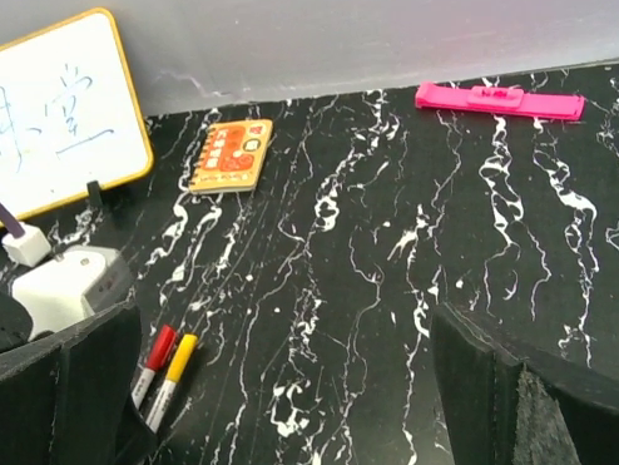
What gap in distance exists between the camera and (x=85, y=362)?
0.108m

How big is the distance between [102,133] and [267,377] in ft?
1.185

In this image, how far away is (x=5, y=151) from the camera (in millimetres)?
593

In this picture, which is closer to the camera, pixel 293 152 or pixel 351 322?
pixel 351 322

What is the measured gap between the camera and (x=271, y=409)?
0.374m

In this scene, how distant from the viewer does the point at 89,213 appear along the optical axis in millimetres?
591

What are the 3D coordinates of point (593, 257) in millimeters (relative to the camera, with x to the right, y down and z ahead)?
(217, 19, 372)

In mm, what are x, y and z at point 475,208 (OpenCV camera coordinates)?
(145, -21, 432)

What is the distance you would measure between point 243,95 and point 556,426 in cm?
61.6

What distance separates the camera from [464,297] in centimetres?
38.3

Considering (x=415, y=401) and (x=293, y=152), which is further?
(x=293, y=152)

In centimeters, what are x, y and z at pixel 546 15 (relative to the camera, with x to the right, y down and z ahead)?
(23.2, -21.1, 48.7)

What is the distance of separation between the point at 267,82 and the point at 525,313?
0.419 meters

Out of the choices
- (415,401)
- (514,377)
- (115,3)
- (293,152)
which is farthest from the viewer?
(115,3)

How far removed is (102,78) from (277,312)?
1.197 feet

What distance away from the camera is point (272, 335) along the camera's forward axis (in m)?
0.414

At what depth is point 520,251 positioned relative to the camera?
1.291 ft

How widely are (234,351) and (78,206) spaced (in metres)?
0.321

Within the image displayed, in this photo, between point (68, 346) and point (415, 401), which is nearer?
point (68, 346)

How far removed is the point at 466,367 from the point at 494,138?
0.403 meters

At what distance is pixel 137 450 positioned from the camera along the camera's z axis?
34.7 cm

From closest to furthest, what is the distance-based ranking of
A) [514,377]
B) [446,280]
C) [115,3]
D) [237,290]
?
[514,377] < [446,280] < [237,290] < [115,3]

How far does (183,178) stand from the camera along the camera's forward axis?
57.8 cm
